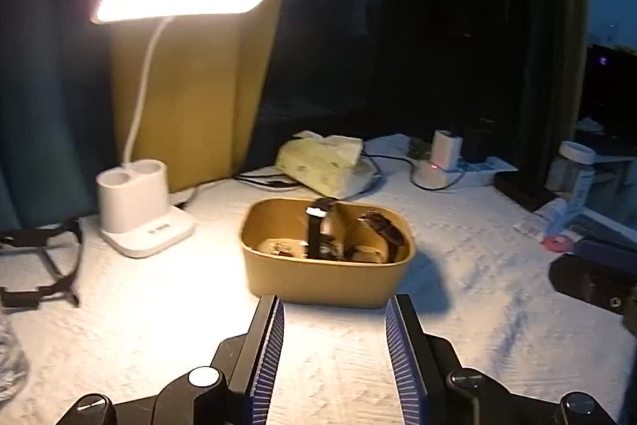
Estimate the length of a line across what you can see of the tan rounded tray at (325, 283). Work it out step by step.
Actual span ≈ 10.4 cm
Edge pixels: (322, 305), (330, 198)
Span in pixels = √((330 - 322)² + (305 - 198)²) = 107 px
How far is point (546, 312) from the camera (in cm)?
35.5
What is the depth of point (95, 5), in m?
0.196
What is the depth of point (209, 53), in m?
0.446
